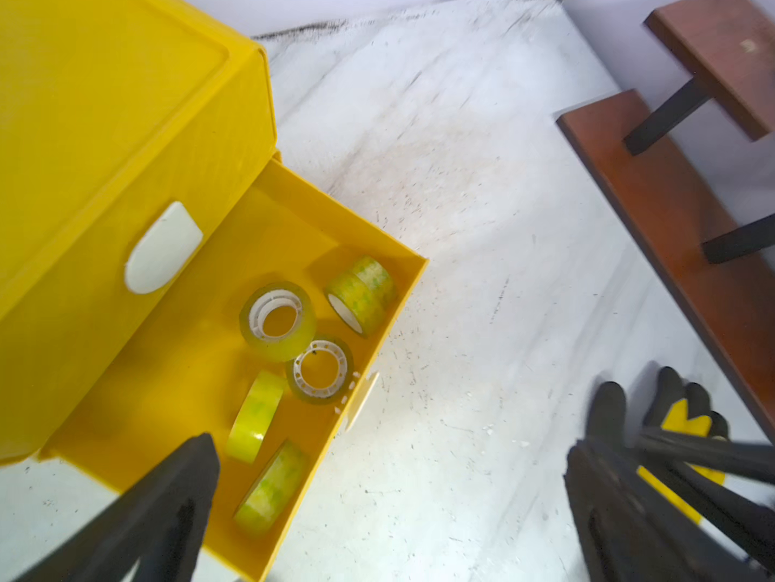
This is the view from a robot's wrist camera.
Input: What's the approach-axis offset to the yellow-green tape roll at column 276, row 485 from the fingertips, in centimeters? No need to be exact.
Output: about 6 centimeters
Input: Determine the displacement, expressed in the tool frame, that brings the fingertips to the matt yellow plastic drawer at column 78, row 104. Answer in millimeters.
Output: 124 millimeters to the left, 72 millimeters up, 89 millimeters forward
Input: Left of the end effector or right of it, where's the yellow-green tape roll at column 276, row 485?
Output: left
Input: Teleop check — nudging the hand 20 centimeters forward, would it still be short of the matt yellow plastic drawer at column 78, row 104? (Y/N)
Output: N
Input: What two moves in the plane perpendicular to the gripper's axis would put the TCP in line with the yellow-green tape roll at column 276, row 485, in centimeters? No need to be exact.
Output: 6 centimeters to the left, 11 centimeters down
